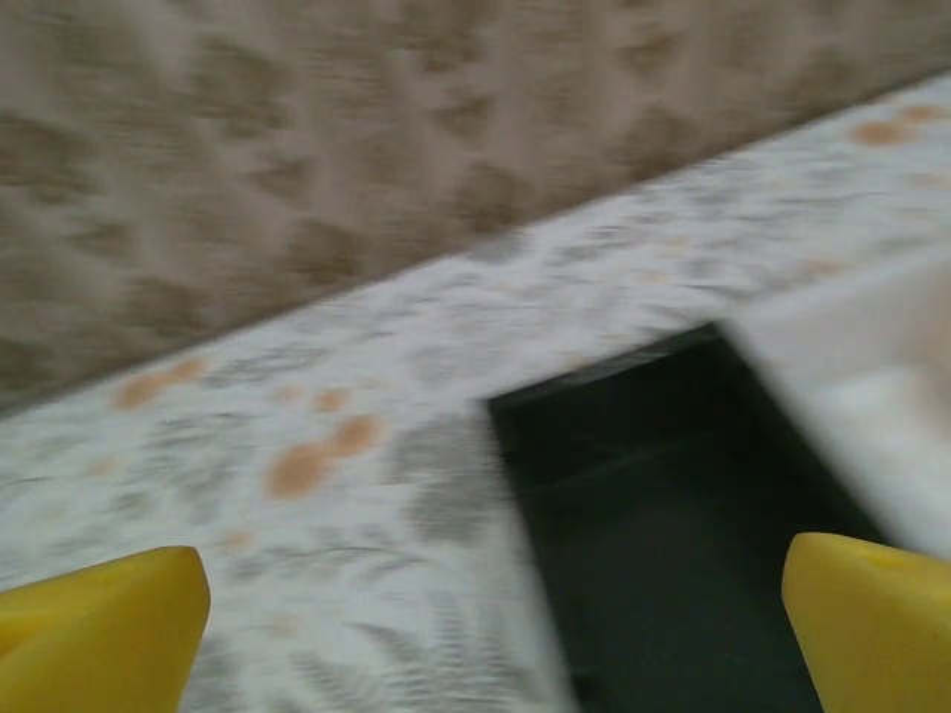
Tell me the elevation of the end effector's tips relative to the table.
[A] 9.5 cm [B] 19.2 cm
B
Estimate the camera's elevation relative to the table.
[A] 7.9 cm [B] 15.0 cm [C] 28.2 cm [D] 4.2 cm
C
